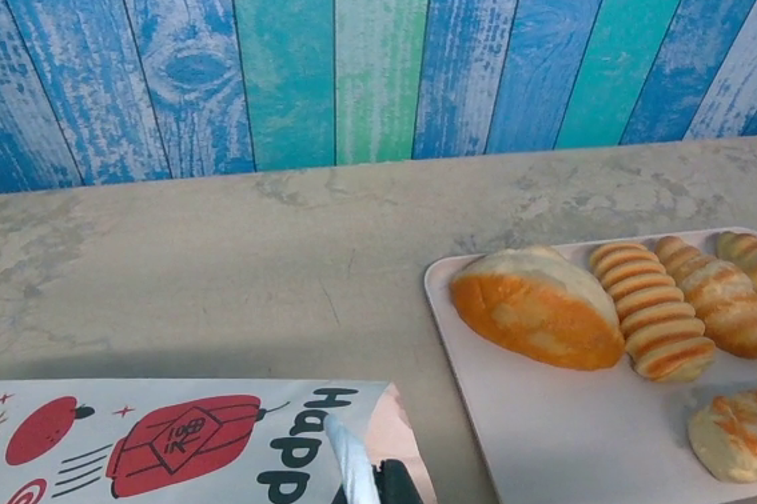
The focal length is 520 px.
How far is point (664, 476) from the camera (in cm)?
37.7
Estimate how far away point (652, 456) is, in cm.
38.6
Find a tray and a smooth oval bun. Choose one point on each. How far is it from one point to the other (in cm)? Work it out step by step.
Tray: pixel (592, 462), depth ≈ 38.1 cm
Smooth oval bun: pixel (526, 300), depth ≈ 41.3 cm
Offset in the image plane ≈ 12.6 cm
Depth offset = 41.3 − 38.1 = 3.2 cm
Distance = √(offset in the image plane² + depth offset²) = √(12.6² + 3.2²) = 13.0 cm
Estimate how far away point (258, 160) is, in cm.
60.3
